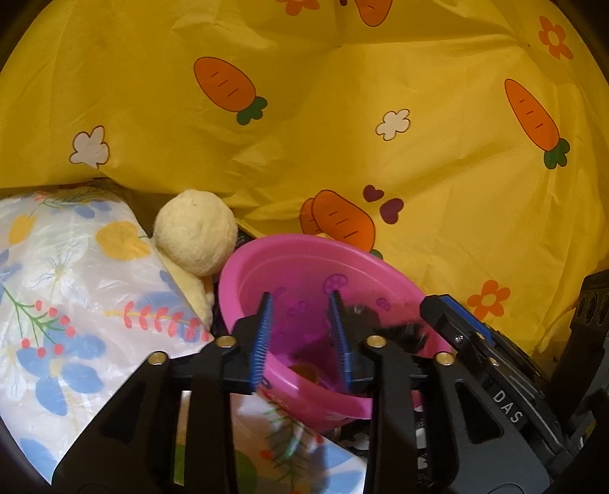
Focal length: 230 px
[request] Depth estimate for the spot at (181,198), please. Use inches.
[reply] Estimated at 12.9 inches.
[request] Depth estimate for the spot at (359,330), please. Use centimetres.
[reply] 8.9 centimetres from the camera.
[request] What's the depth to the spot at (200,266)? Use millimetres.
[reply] 330 millimetres from the camera.
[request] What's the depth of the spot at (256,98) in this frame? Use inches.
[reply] 14.8 inches, roughly.
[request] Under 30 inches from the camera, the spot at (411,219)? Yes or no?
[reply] yes
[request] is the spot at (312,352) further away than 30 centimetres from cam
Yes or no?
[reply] yes
